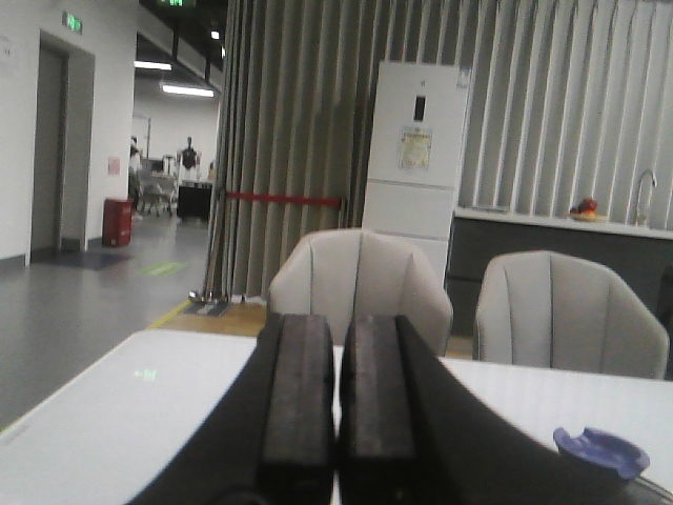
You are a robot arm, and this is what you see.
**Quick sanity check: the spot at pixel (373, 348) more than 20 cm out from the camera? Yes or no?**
no

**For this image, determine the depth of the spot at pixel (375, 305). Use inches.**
54.0 in

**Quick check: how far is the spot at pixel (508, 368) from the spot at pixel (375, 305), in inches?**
20.0 in

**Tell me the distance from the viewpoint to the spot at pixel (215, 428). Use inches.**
2.9 in

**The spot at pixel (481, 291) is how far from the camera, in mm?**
1332 mm

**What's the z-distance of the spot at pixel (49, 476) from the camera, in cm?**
47.4 cm

